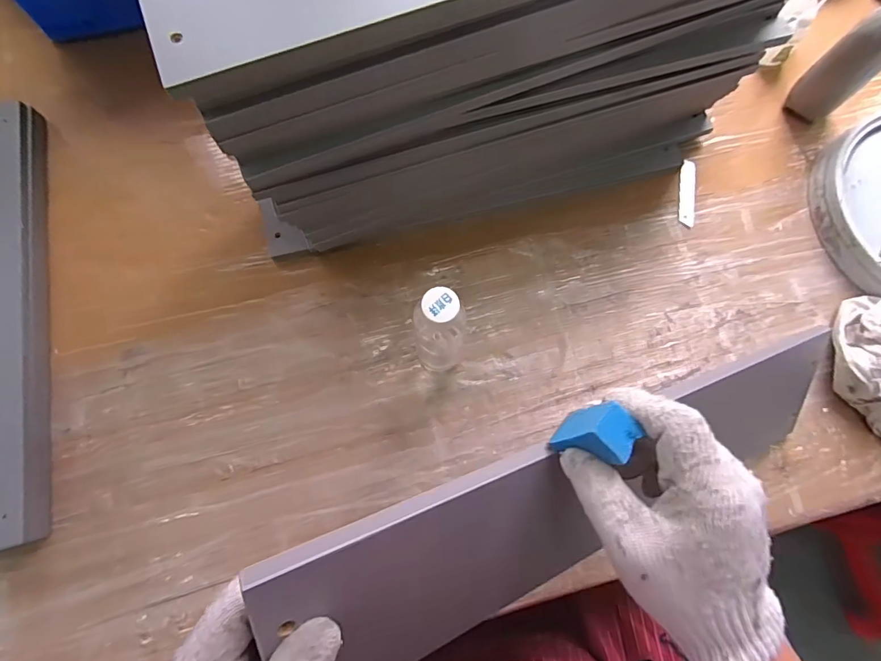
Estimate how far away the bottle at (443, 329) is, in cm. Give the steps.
Endpoints: (435, 286), (445, 371)
Physical size ≈ 8.6 cm
Size in the image = √((445 − 435)² + (371 − 286)²) = 86 px
Focal length ≈ 440 px
Depth = focal length × physical size ÷ size in the image = 440 × 8.6 ÷ 86 = 44.0 cm
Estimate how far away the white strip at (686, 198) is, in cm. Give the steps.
Endpoints: (688, 160), (686, 227)
Physical size ≈ 9.1 cm
Size in the image = √((688 − 686)² + (227 − 160)²) = 67 px
Depth = focal length × physical size ÷ size in the image = 440 × 9.1 ÷ 67 = 59.8 cm
